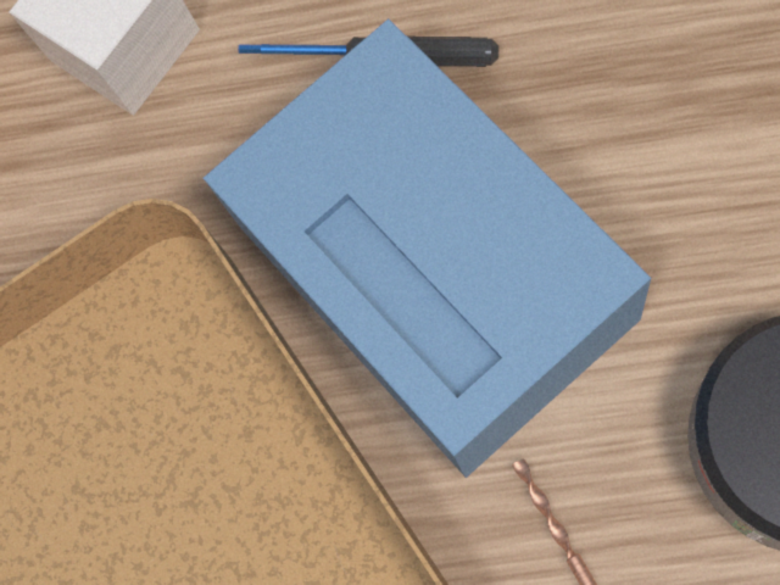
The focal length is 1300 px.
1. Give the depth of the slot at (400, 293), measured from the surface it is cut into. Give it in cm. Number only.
0.6
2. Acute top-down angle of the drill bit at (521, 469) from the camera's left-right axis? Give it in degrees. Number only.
62
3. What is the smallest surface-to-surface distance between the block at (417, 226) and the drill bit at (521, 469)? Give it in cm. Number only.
0.8
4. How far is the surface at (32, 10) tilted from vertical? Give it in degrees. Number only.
90
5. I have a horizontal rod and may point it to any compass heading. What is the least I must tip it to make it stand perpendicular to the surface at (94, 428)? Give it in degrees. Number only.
90
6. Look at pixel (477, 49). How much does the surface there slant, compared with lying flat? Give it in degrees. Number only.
11
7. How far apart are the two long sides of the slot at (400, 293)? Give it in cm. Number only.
2.1
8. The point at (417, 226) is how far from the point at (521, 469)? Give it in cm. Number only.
10.4
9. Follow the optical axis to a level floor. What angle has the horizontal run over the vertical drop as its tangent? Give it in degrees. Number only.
17
